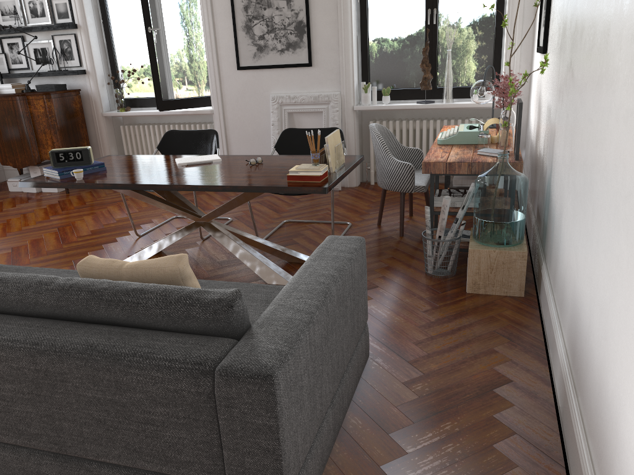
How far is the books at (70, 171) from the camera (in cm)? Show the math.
Edge pixels: (43, 174), (105, 167)
Physical size ≈ 45.0 cm
Size in the image = √((105 - 43)² + (174 - 167)²) = 62 px
Focal length ≈ 550 px
Depth = focal length · physical size / size in the image = 550 · 45.0 / 62 = 399.2 cm
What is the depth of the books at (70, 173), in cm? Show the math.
Edge pixels: (43, 171), (105, 170)
Physical size ≈ 45.4 cm
Size in the image = √((105 - 43)² + (171 - 170)²) = 62 px
Depth = focal length · physical size / size in the image = 550 · 45.4 / 62 = 402.7 cm
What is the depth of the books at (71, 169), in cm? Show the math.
Edge pixels: (44, 171), (104, 165)
Physical size ≈ 43.9 cm
Size in the image = √((104 - 44)² + (171 - 165)²) = 60 px
Depth = focal length · physical size / size in the image = 550 · 43.9 / 60 = 402.4 cm
